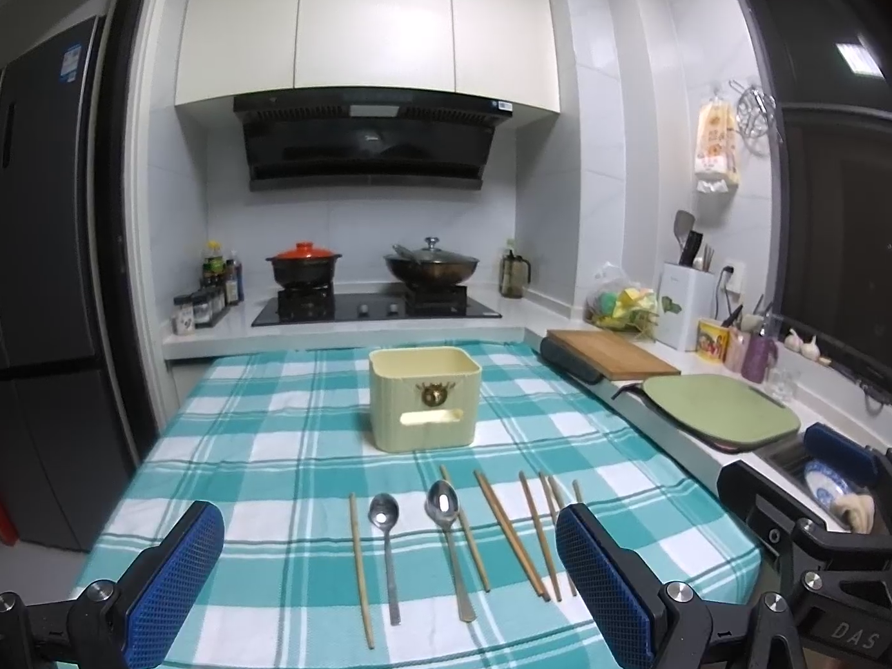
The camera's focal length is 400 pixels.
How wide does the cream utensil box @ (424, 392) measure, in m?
Probably around 0.161 m.
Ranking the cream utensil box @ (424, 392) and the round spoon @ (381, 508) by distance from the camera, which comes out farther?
The cream utensil box is the farther one.
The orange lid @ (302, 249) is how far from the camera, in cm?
119.9 cm or so.
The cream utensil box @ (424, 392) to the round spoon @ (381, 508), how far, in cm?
It comes to 18.5 cm.
